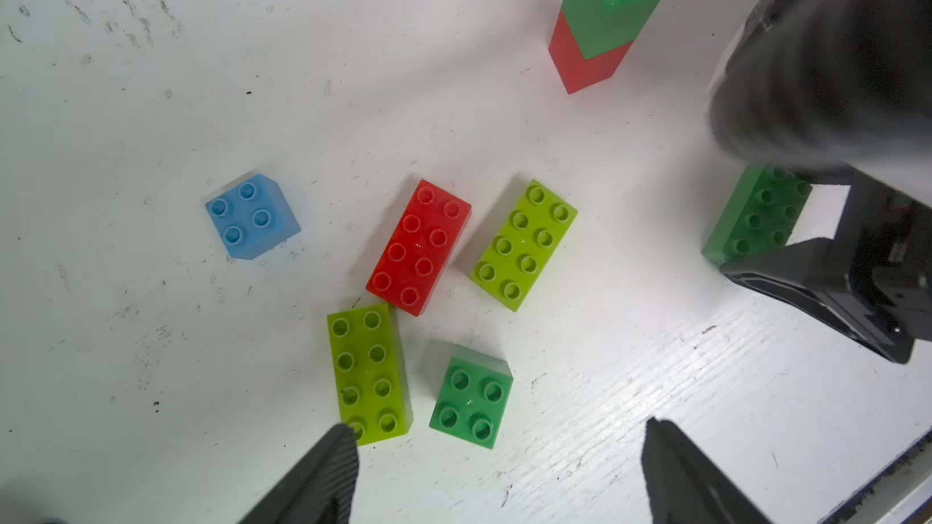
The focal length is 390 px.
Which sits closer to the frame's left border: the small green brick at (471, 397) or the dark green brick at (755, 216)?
The small green brick.
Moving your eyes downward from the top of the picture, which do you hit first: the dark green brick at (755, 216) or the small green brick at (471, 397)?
The dark green brick.
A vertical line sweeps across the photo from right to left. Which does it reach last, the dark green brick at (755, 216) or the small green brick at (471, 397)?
The small green brick.
